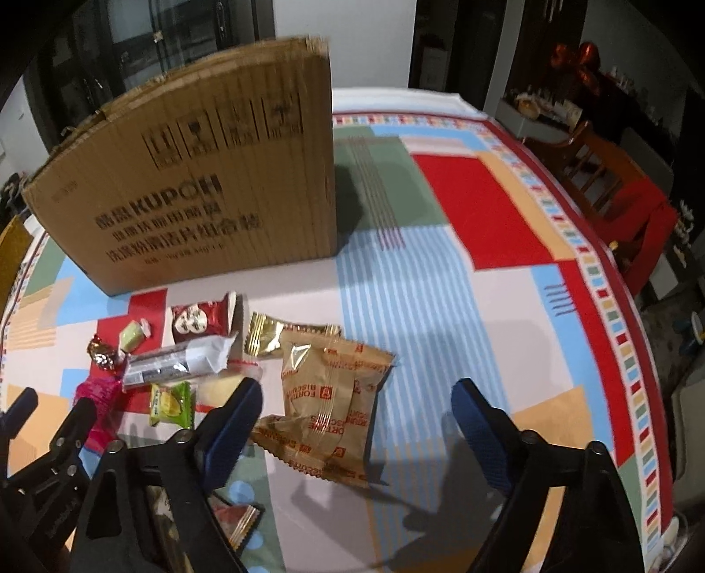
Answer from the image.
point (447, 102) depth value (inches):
17.0
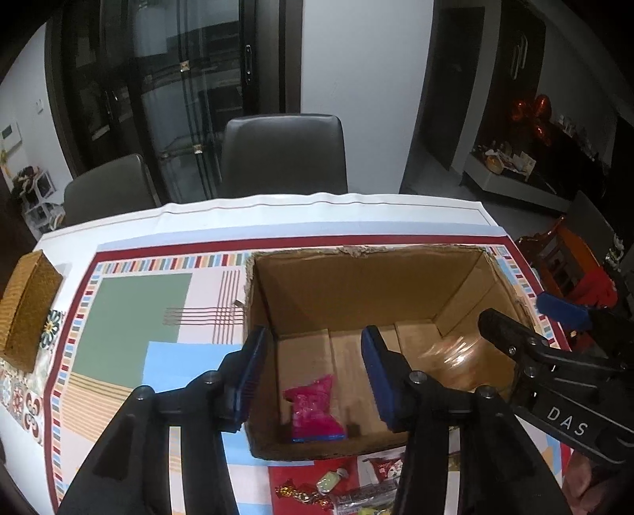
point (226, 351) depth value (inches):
11.1
